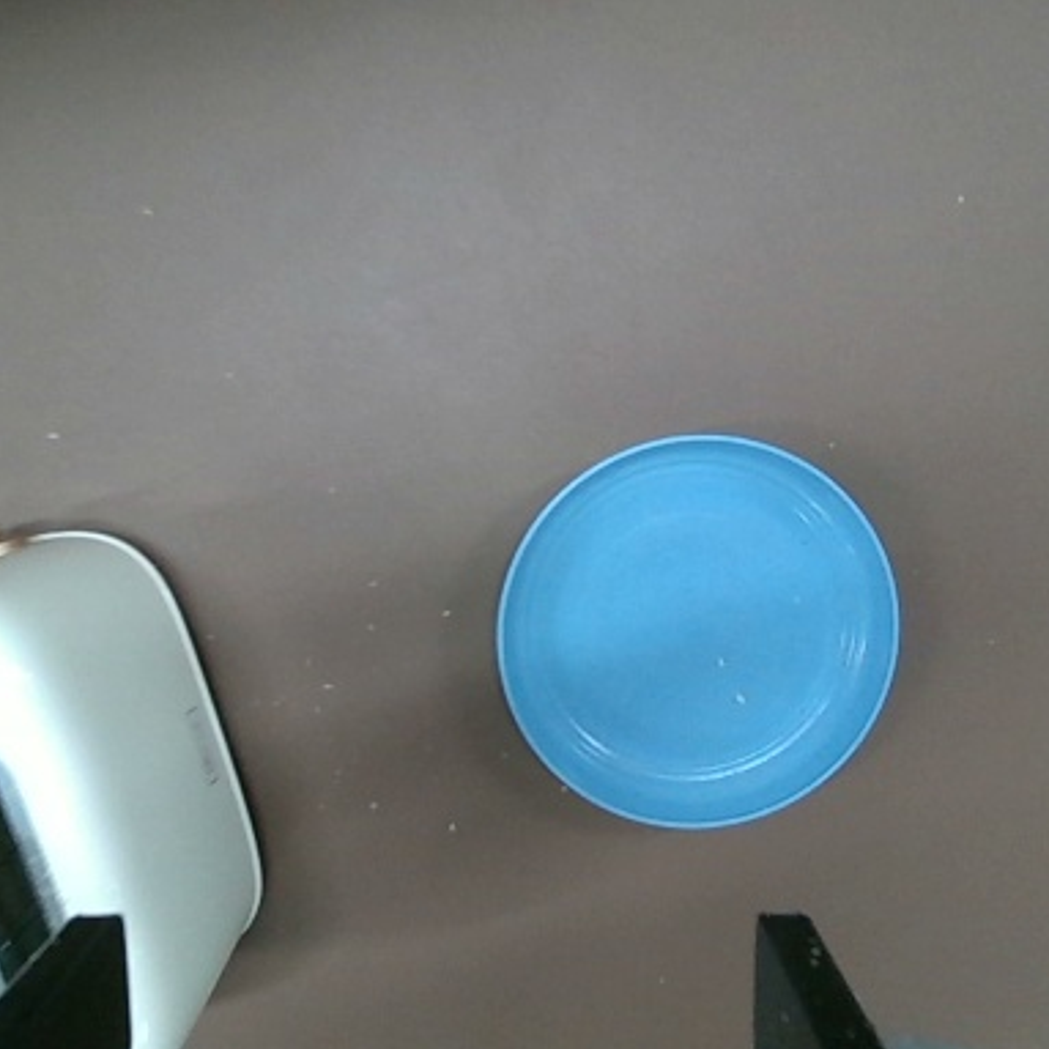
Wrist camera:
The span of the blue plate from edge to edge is 7.8 inches.
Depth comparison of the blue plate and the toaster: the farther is the blue plate.
